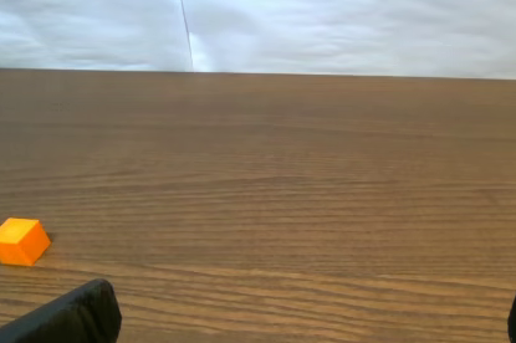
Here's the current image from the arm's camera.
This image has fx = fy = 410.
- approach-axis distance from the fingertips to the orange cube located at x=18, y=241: 171 millimetres
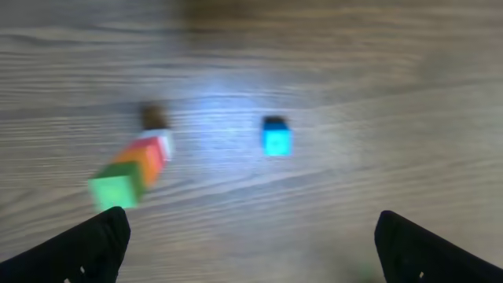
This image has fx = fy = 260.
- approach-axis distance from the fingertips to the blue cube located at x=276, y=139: 149 millimetres
